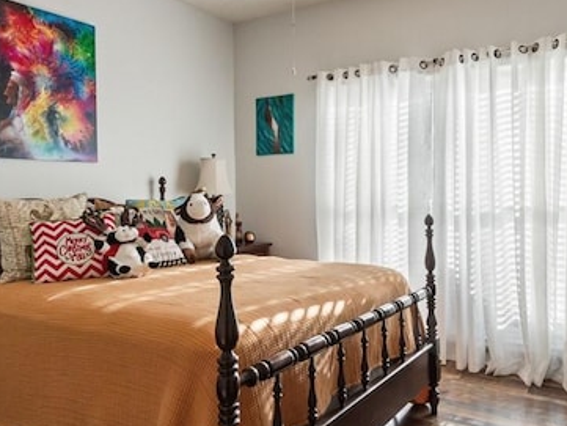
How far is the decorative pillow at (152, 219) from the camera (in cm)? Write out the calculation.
Edges: (122, 219), (174, 219)
Real size: about 32.0 cm
Apparent size = 174 - 122 = 52 px
Focal length: about 500 px
Depth = focal length * real size / apparent size = 500 * 32.0 / 52 = 307.7 cm
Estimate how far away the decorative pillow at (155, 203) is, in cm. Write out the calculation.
Edges: (124, 203), (185, 199)
Real size: about 38.9 cm
Apparent size = sqrt((185 - 124)^2 + (203 - 199)^2) = 61 px
Depth = focal length * real size / apparent size = 500 * 38.9 / 61 = 318.9 cm
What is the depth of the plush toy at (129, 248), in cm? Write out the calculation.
Edges: (126, 225), (126, 277)
Real size: about 26.3 cm
Apparent size = 277 - 225 = 52 px
Depth = focal length * real size / apparent size = 500 * 26.3 / 52 = 252.9 cm
